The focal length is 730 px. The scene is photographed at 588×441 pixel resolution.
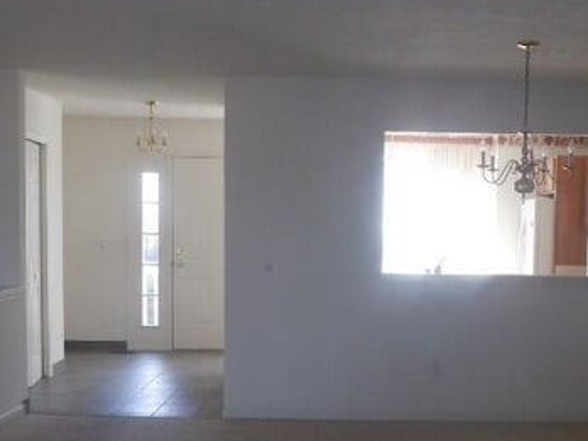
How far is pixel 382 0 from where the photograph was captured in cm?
348

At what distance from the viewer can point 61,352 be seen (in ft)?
24.8

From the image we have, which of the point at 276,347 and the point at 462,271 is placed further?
the point at 462,271

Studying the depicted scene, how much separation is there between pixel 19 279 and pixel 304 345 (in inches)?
86.8

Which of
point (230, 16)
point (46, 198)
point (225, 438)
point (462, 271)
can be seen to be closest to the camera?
point (230, 16)

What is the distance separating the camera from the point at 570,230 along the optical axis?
24.8 feet

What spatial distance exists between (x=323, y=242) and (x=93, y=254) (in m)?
3.75

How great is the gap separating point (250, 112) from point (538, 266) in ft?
12.5

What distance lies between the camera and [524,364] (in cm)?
540

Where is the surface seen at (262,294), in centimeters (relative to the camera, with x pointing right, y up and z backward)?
(-23, -57, -562)

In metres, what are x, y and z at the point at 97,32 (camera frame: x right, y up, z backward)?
(-1.10, 1.06, -4.38)

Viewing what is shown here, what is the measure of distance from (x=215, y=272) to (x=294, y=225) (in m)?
2.90

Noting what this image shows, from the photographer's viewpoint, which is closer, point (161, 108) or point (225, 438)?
point (225, 438)

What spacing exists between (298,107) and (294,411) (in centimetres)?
232

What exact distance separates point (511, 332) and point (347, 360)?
50.2 inches

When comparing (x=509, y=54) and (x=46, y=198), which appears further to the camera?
(x=46, y=198)

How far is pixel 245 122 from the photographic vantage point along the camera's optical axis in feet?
18.5

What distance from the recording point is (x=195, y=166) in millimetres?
8362

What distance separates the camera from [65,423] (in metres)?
5.56

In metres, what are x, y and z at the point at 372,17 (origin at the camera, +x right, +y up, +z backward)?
(0.41, 1.04, -3.80)

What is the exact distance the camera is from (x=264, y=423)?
549 cm

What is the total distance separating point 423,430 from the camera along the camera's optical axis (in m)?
5.25

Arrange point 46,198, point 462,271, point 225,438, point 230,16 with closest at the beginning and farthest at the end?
point 230,16 < point 225,438 < point 46,198 < point 462,271
